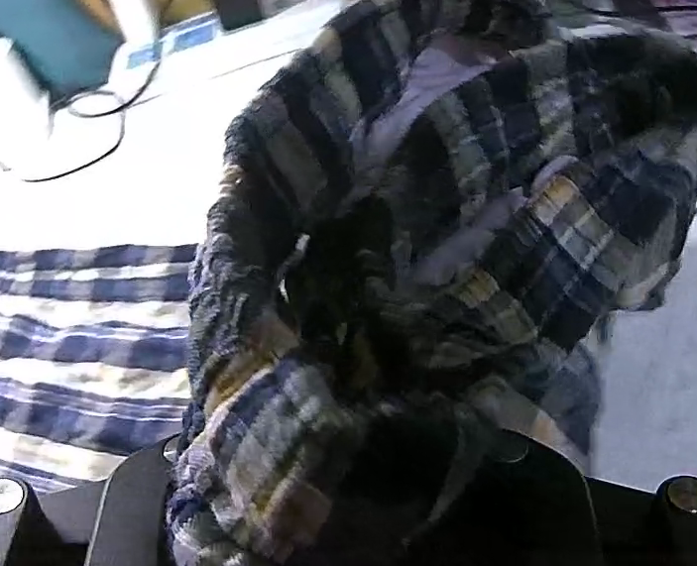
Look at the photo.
Operator: What's the z-distance of the spot at column 126, row 42 from the camera?
Robot: 46.4 cm.
Operator: Estimate depth: the spot at column 47, row 512.
Robot: 7.8 cm.
Operator: What depth does the camera see the spot at column 121, row 365 at?
Robot: 27.1 cm.
Operator: Less than 10 cm from the camera: is that where the spot at column 198, row 535 is? (Y/N)
Robot: Y.
Operator: need distance the spot at column 112, row 120 to the spot at column 602, row 467
Robot: 40.5 cm.
Operator: Does the spot at column 602, row 467 sit beyond the 50 cm mark from the camera? (Y/N)
Robot: N.
Operator: How far apart are the spot at column 58, row 342 and the spot at column 121, row 365 in real space, point to point?
Robot: 5.3 cm.
